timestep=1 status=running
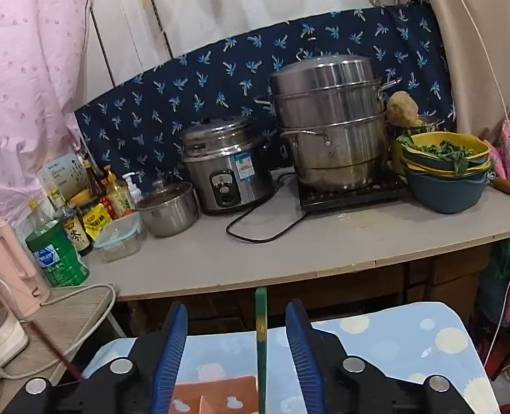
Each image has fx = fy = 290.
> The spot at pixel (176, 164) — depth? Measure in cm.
~114.3 cm
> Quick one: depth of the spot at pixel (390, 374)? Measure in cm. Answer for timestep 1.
~31.7 cm
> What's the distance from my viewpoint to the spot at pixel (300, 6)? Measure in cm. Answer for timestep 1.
~91.7 cm
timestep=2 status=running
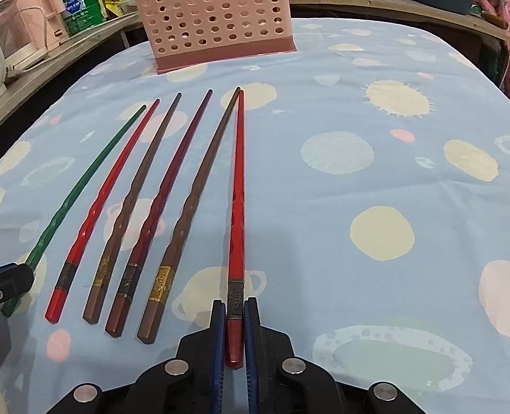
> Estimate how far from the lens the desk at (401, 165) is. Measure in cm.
~17.6 cm
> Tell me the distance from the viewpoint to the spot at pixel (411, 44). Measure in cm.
~35.2 cm
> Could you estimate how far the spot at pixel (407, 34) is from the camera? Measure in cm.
~39.6 cm
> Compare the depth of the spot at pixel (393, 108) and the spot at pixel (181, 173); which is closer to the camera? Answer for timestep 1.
the spot at pixel (393, 108)
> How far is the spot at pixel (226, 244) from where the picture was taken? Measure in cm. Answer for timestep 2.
~15.3 cm
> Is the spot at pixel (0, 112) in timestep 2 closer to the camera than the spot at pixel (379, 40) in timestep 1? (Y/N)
Y
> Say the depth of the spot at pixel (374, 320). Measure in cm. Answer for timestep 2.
~11.4 cm
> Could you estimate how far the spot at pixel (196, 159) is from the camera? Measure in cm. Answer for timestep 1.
~80.9 cm
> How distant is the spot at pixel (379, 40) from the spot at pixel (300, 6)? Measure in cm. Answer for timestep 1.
~31.4 cm
